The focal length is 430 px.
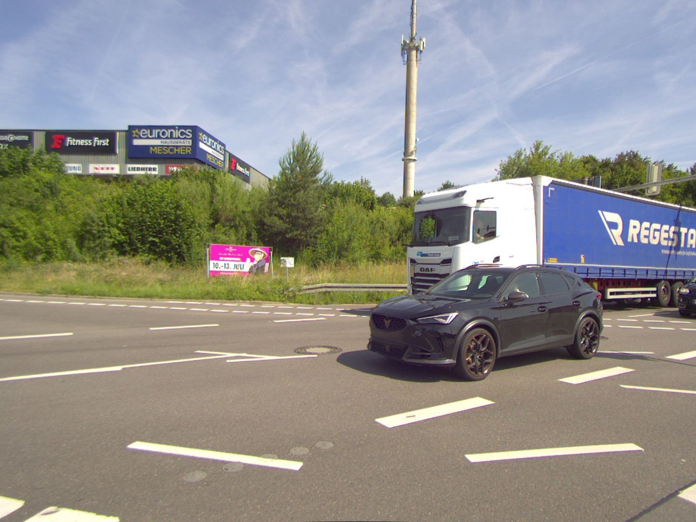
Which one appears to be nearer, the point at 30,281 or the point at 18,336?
the point at 18,336

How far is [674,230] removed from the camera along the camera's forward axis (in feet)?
56.0

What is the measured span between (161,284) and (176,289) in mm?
919

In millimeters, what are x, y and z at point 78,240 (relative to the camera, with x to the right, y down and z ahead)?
(-13812, -1010, 22407)

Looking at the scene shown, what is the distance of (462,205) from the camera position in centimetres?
1166

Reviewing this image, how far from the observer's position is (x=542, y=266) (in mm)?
12460

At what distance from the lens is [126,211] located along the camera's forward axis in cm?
2254

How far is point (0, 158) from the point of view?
81.9 feet

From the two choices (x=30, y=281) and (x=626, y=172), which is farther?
(x=626, y=172)

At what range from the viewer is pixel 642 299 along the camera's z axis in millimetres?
18415

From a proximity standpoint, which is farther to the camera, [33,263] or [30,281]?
[33,263]

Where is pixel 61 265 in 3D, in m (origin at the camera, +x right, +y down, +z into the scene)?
(-12.86, 0.20, 19.61)

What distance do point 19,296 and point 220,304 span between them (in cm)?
686

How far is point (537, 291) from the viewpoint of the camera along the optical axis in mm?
6273

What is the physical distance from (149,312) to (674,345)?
1234 centimetres

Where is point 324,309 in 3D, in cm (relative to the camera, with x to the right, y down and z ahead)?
(-73, 148, 1354)

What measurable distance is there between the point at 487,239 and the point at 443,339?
617 centimetres

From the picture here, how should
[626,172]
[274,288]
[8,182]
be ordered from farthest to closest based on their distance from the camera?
1. [626,172]
2. [8,182]
3. [274,288]

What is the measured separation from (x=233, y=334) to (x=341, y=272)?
12.1 meters

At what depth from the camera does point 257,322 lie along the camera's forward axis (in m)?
10.6

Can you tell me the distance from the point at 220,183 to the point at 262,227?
3754 mm

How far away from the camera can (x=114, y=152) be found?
4289cm

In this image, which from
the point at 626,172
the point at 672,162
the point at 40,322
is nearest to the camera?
the point at 40,322
